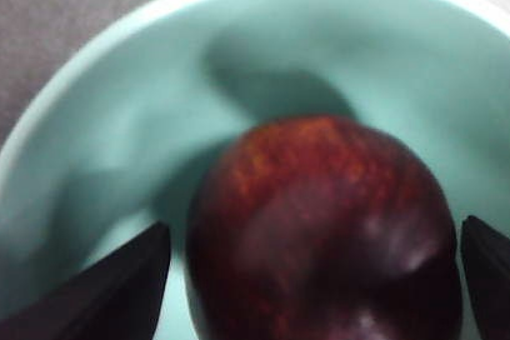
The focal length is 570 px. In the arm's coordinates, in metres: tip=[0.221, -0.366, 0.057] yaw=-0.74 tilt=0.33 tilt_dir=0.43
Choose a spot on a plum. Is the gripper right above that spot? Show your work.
Plum: pixel (325, 258)
Spot straight below the gripper: (322, 235)
Error right in the image ≈ -0.003 m
Error up in the image ≈ 0.003 m
Image right, in the arm's axes = (cos(yaw), sin(yaw)) = (cos(-0.74), sin(-0.74)) = (0.738, -0.674)
Image up, in the arm's axes = (-sin(yaw), cos(yaw)) = (0.674, 0.738)
Move = error right × image right + error up × image up = -0.003 × (0.738, -0.674) + 0.003 × (0.674, 0.738) = (0.000, 0.004) m
Goal = tip + move = (0.221, -0.366) + (0.000, 0.004) = (0.221, -0.362) m
Length of the move = √(0.000² + 0.004²) = 0.004 m
Lined up (within 0.02 m)? 0.004 < 0.02, so yes
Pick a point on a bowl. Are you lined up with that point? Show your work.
Bowl: pixel (96, 124)
Spot straight below the gripper: (322, 235)
Error right in the image ≈ -0.046 m
Error up in the image ≈ 0.025 m
Image right, in the arm's axes = (cos(yaw), sin(yaw)) = (cos(-0.74), sin(-0.74)) = (0.738, -0.674)
Image up, in the arm's axes = (-sin(yaw), cos(yaw)) = (0.674, 0.738)
Move = error right × image right + error up × image up = -0.046 × (0.738, -0.674) + 0.025 × (0.674, 0.738) = (-0.017, 0.049) m
Goal = tip + move = (0.221, -0.366) + (-0.017, 0.049) = (0.204, -0.317) m
Length of the move = √((-0.017)² + 0.049²) = 0.052 m
Lined up (within 0.02 m)? 0.052 ≥ 0.02, so no
